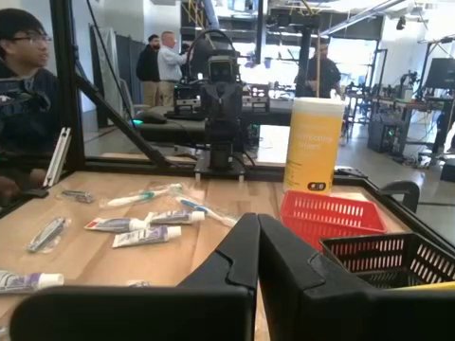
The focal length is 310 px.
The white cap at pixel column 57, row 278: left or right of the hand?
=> left
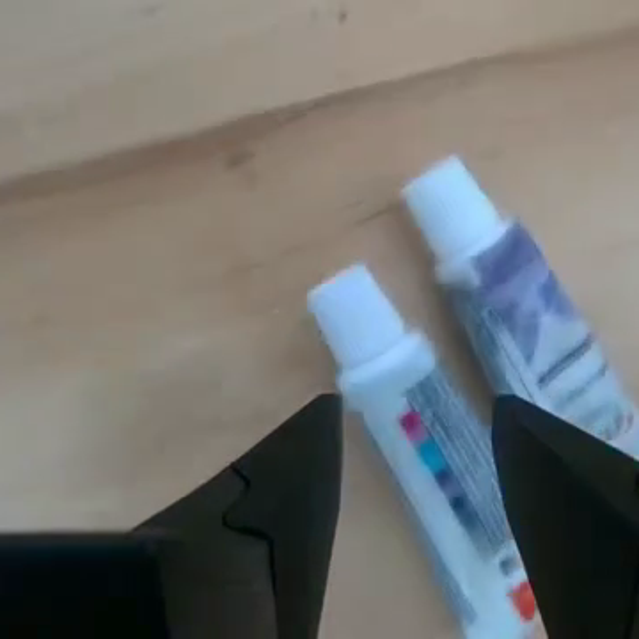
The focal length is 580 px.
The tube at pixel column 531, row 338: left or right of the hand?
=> right
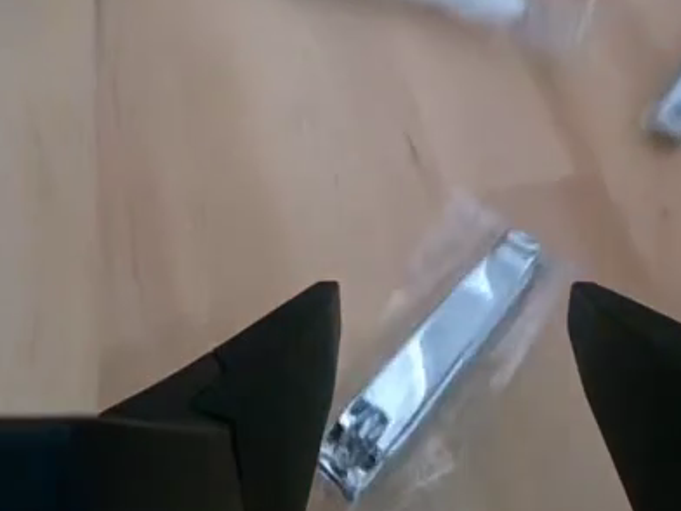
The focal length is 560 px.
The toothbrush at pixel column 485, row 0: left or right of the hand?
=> right
